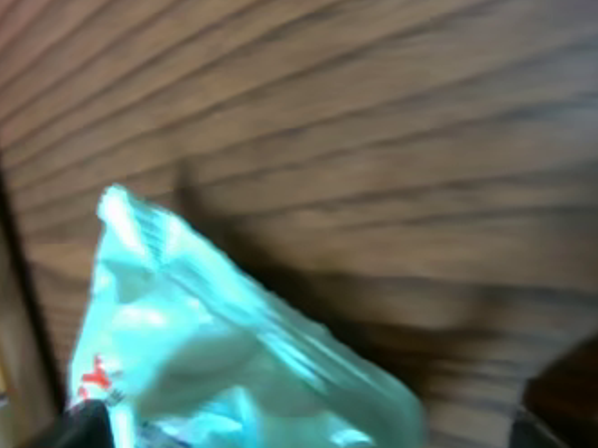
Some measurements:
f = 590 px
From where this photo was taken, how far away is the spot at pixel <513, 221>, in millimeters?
87 millimeters
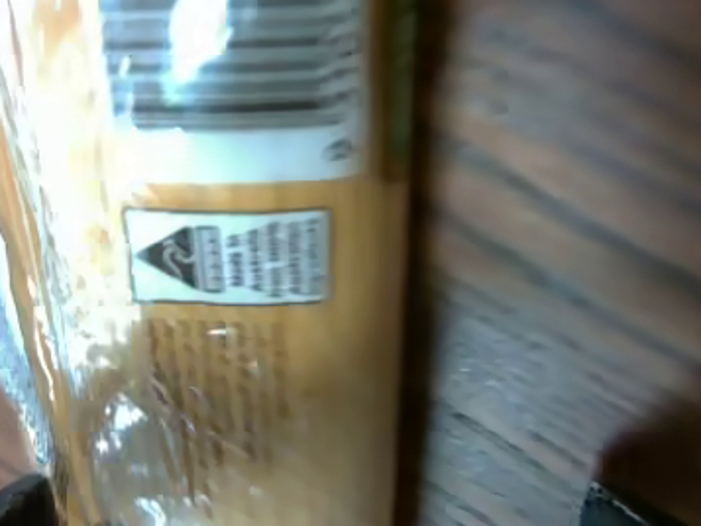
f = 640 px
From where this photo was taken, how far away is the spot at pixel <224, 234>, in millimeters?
72 millimeters
